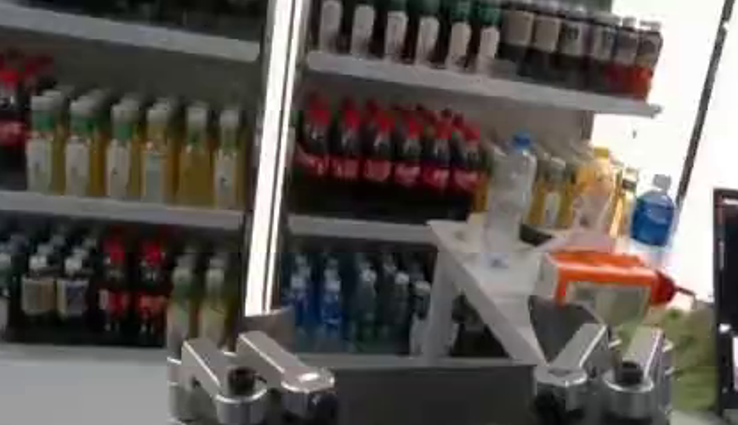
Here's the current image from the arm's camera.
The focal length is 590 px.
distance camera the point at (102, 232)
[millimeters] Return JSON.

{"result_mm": 1441}

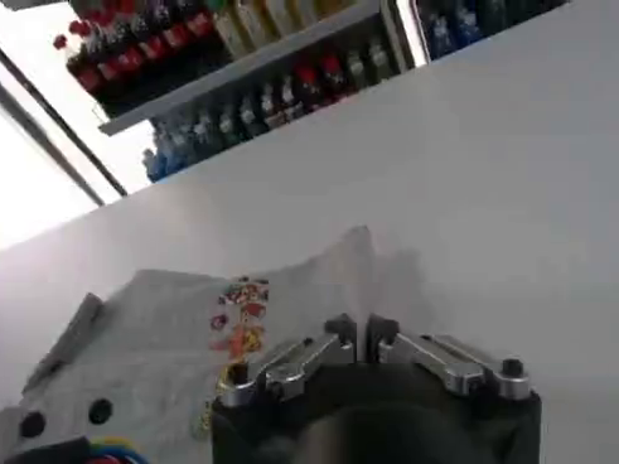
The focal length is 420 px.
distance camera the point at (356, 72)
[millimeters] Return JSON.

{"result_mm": 1198}

